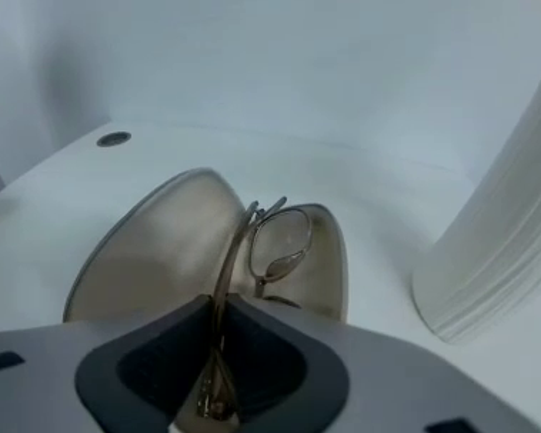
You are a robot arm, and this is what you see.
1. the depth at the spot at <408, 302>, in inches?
I'd estimate 7.2 in.
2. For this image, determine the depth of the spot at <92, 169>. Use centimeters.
I'd say 25.1 cm.
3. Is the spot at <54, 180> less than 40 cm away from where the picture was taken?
Yes.
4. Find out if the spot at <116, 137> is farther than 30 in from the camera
No.
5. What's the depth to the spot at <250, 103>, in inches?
About 13.9 in from the camera.
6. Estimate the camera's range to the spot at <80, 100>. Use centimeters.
Roughly 34.3 cm from the viewpoint.
